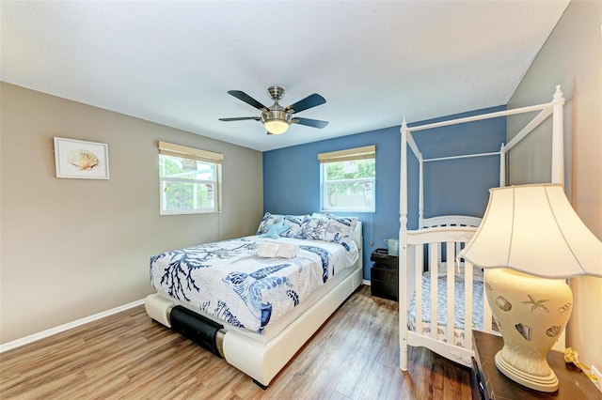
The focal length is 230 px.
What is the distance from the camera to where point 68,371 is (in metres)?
1.79

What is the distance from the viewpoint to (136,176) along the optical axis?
2.95 metres

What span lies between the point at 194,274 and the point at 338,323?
1.57 metres

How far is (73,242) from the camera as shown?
8.08ft

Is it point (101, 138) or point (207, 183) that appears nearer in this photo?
point (101, 138)

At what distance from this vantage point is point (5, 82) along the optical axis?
2.05m

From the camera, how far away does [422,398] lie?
1.50 meters

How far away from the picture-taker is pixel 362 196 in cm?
365

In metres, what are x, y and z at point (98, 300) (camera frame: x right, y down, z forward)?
(-2.34, 1.17, 2.62)

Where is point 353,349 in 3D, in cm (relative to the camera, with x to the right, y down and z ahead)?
(46, 133, 202)

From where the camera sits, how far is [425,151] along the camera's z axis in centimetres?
308

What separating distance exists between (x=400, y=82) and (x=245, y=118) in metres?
1.48

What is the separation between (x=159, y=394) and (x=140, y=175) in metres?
2.47

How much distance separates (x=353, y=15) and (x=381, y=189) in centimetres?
244

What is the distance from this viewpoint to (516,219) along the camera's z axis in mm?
938

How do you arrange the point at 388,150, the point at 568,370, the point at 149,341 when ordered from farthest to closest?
the point at 388,150 > the point at 149,341 > the point at 568,370

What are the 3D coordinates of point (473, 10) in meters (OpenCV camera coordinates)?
(1.00, -1.10, 1.32)

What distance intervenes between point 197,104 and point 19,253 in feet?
7.25

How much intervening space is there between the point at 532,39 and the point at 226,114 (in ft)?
9.15

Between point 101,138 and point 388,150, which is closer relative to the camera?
point 101,138

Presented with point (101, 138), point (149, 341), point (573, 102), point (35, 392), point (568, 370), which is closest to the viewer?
point (568, 370)

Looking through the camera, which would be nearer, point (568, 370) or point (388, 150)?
point (568, 370)

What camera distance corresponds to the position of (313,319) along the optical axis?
219 centimetres
